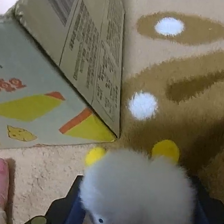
the depth at pixel (62,13)? No need to be exact.
Answer: 0.08 m.
Please compare pixel (63,52) and pixel (186,126) and say which is nearer to the camera.
Answer: Pixel (63,52).
Does pixel (198,130) lie beyond 0.22 m of the camera?
Answer: No.
Tell me the distance from the camera to pixel (180,43). No need to be exact.
Answer: 0.16 m.
How far away does pixel (67,29) sit from the point where this was shot? No need to be exact.
Answer: 0.08 m.
Can you tell how far pixel (144,93) is from the camera? No need to be exact.
Answer: 0.15 m.
Estimate, in the real 3D scene, the distance from pixel (62,13) to pixel (180,43). No need to be exact.
Answer: 0.12 m.
